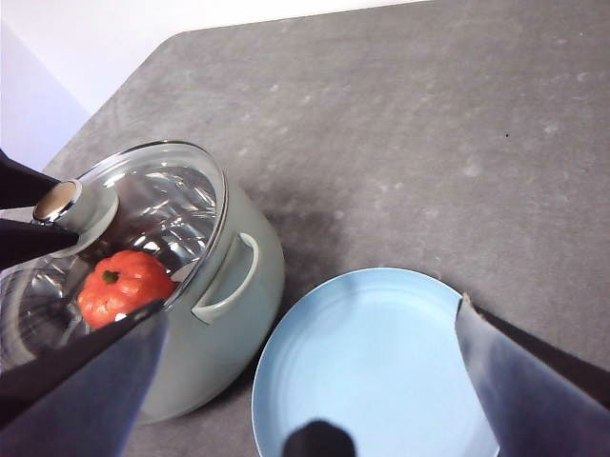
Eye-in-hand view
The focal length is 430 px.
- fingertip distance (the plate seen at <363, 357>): 0.254 metres
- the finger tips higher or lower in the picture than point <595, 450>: higher
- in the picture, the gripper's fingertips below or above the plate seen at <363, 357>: above
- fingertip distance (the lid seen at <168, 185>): 0.348 metres
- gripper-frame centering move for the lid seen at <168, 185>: left: 0.147 metres, down: 0.047 metres
